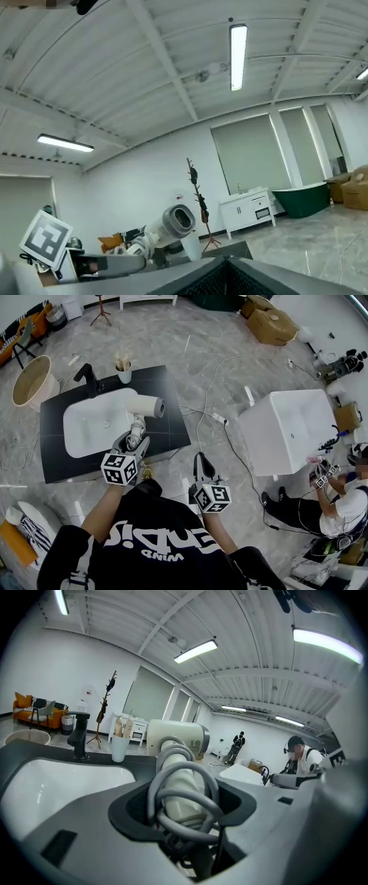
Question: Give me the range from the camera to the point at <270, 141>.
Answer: From the lens, the point at <270, 141> is about 3.07 m away.

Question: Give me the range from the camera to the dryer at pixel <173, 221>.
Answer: From the lens, the dryer at pixel <173, 221> is about 0.26 m away.

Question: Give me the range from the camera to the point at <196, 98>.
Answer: From the lens, the point at <196, 98> is about 2.96 m away.

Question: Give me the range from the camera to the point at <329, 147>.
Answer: From the lens, the point at <329, 147> is about 2.59 m away.

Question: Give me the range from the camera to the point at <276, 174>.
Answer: From the lens, the point at <276, 174> is about 2.81 m away.

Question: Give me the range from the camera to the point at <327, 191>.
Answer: From the lens, the point at <327, 191> is about 1.83 m away.

